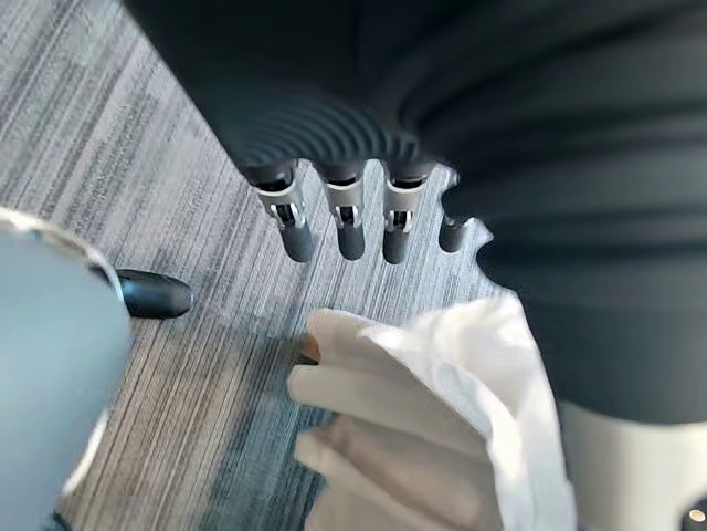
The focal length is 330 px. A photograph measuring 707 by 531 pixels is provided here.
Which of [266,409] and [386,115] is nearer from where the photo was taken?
[386,115]

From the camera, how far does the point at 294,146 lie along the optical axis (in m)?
0.089

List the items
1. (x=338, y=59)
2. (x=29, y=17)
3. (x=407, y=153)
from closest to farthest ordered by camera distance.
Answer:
(x=338, y=59), (x=407, y=153), (x=29, y=17)

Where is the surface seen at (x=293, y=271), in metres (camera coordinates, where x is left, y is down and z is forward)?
(0.121, -0.008, 0.582)

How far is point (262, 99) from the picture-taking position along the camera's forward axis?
0.073 metres

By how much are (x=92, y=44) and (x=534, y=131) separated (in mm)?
657

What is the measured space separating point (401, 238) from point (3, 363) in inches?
6.78

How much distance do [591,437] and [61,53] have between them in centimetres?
68.9

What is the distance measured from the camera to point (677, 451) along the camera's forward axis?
6.7 centimetres

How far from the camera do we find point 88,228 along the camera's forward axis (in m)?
0.462

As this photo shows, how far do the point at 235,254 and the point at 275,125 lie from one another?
19.61 inches

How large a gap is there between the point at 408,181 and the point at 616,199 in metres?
0.088

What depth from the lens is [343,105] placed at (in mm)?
72

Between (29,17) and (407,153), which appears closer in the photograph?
(407,153)

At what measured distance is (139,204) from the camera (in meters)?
0.488

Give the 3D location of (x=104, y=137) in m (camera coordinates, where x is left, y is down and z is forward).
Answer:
(0.363, -0.195, 0.471)

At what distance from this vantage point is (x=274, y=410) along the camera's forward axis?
1.834ft

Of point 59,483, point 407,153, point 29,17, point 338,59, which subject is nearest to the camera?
point 338,59

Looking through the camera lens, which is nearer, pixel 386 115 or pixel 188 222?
pixel 386 115

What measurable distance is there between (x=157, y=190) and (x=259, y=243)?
0.531ft

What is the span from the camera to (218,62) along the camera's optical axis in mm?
65

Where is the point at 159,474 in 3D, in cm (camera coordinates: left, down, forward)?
(29.8, 29.0, 49.2)

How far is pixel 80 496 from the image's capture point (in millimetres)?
454
